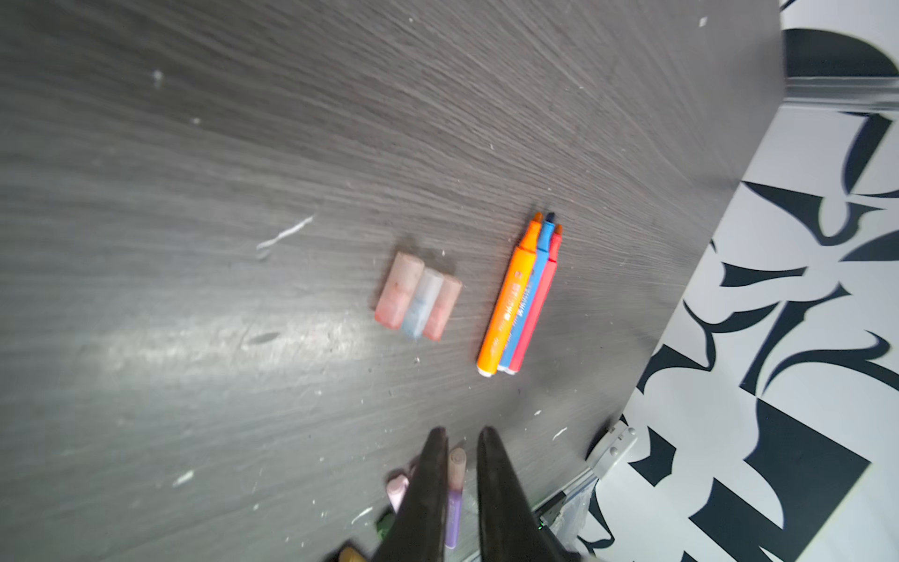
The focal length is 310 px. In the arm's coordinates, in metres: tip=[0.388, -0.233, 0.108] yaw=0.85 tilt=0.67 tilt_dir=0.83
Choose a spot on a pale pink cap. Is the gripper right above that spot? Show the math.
Pale pink cap: at (407, 268)
Going straight down, the gripper lands at: (342, 304)
Gap right in the image ≈ 0.031 m
Gap up in the image ≈ 0.014 m
Image right, in the arm's axes = (cos(yaw), sin(yaw)) = (cos(0.85), sin(0.85)) = (0.660, 0.751)
Image up, in the arm's axes = (-sin(yaw), cos(yaw)) = (-0.751, 0.660)
Move = gap right · image right + gap up · image up = 0.031 · (0.660, 0.751) + 0.014 · (-0.751, 0.660) = (0.010, 0.033) m
New position = tip + move = (0.388, -0.233) + (0.010, 0.033) = (0.398, -0.200) m
Distance to move = √(0.010² + 0.033²) = 0.034 m
Lined up (within 0.02 m)? 0.034 ≥ 0.02, so no
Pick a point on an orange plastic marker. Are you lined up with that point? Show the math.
Orange plastic marker: at (526, 252)
Going straight down, the gripper lands at: (342, 304)
Gap right in the image ≈ 0.124 m
Gap up in the image ≈ -0.003 m
Image right, in the arm's axes = (cos(yaw), sin(yaw)) = (cos(0.85), sin(0.85)) = (0.660, 0.751)
Image up, in the arm's axes = (-sin(yaw), cos(yaw)) = (-0.751, 0.660)
Move = gap right · image right + gap up · image up = 0.124 · (0.660, 0.751) + (-0.003) · (-0.751, 0.660) = (0.084, 0.091) m
New position = tip + move = (0.388, -0.233) + (0.084, 0.091) = (0.472, -0.142) m
Distance to move = √(0.084² + 0.091²) = 0.124 m
Lined up (within 0.02 m)? 0.124 ≥ 0.02, so no
